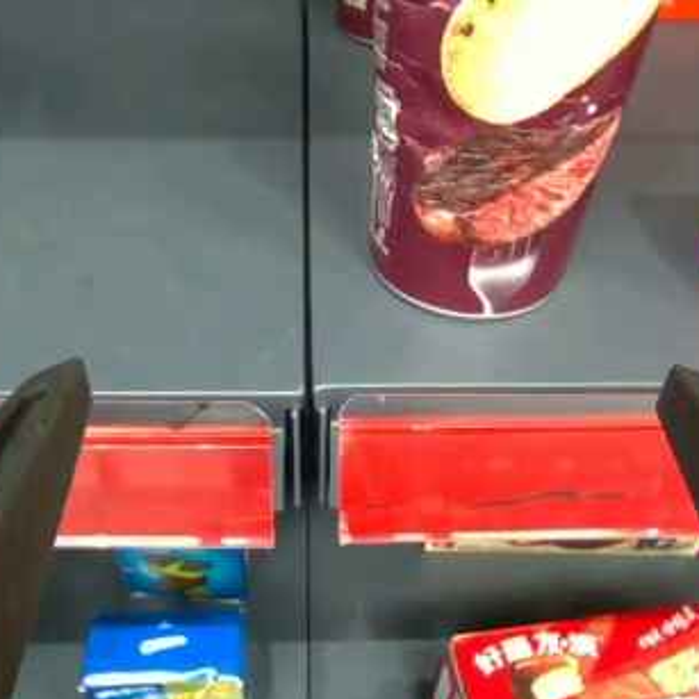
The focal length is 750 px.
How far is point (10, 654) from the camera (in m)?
0.090
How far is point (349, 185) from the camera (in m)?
0.281
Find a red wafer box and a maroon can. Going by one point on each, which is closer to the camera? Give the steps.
Red wafer box: at (565, 691), depth ≈ 46.0 cm
Maroon can: at (504, 71), depth ≈ 17.7 cm
Compare the depths: 17.7 < 46.0
Closer to the camera: maroon can
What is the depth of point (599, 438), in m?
0.215
